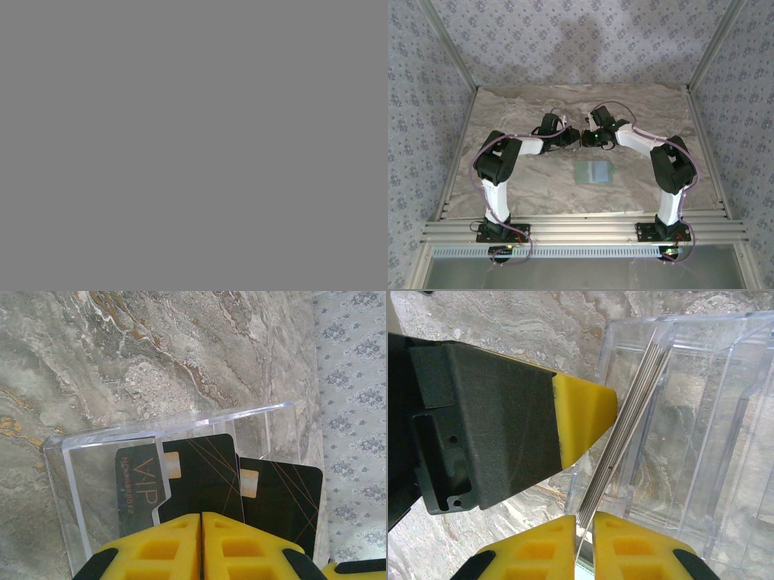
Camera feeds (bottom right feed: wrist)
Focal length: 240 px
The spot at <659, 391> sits 15 centimeters from the camera.
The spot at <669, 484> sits 14 centimeters from the camera.
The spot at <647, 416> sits 15 centimeters from the camera.
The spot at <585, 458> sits 17 centimeters from the camera.
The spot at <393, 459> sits 7 centimeters from the camera.
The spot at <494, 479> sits 8 centimeters from the camera.
